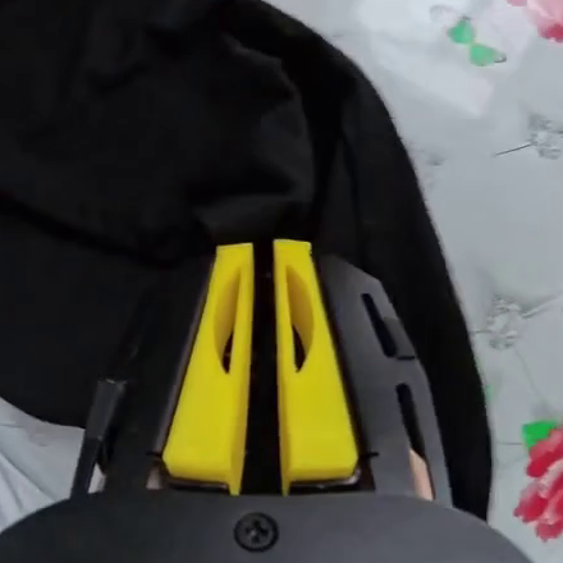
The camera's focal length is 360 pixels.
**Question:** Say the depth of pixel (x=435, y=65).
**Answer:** 27.2 cm

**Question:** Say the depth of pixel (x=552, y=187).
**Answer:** 26.6 cm

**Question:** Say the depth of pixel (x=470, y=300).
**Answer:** 26.9 cm

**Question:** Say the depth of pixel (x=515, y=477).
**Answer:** 26.5 cm

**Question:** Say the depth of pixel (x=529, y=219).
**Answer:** 26.7 cm

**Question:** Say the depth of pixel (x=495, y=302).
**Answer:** 26.8 cm

